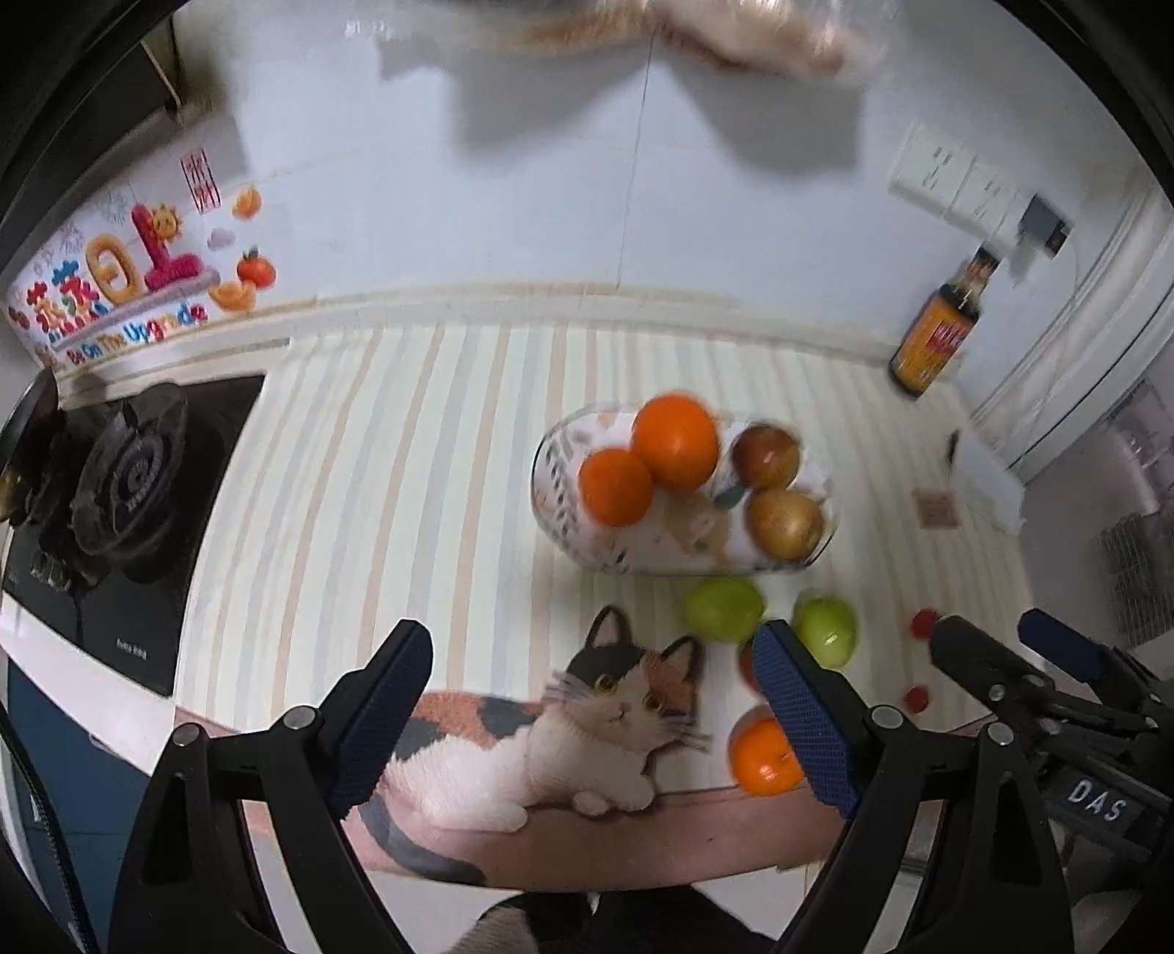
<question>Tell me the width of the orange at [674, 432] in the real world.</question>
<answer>About 67 mm, judging by the image.</answer>
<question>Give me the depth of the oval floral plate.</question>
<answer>Close to 381 mm.</answer>
